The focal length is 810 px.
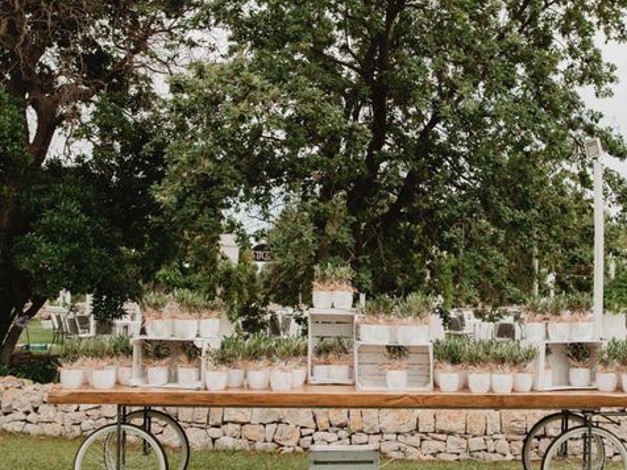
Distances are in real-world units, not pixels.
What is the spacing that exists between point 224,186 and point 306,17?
2038 mm

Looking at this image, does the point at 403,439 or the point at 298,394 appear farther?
the point at 403,439

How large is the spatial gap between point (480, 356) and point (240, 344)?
1488mm

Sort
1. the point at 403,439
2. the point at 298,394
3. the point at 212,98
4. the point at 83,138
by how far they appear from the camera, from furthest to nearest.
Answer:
the point at 83,138
the point at 212,98
the point at 403,439
the point at 298,394

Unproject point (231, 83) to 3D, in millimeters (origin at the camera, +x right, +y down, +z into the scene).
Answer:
(-854, -1577, 8617)

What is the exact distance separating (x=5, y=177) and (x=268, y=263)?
10.9ft

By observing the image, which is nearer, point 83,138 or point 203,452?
point 203,452

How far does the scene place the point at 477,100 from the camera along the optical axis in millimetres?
8688

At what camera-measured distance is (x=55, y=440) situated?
8123mm

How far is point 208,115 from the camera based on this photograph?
29.1 ft

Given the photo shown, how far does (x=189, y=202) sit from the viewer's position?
879cm

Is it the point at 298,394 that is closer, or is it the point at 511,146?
the point at 298,394

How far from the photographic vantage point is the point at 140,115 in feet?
35.8

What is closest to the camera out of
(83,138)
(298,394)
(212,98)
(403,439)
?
(298,394)

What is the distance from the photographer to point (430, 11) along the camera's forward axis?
9082 millimetres

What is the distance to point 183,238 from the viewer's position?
10749 mm

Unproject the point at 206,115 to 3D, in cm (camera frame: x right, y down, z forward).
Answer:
(-115, -128, 887)

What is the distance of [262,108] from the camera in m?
8.53

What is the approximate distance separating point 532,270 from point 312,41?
3.81m

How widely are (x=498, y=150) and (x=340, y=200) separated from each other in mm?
1970

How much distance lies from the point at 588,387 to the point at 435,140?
5.22 metres

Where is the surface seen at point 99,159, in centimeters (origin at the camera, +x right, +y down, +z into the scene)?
(-269, -94, 1046)

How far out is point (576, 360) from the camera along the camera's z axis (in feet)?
16.8
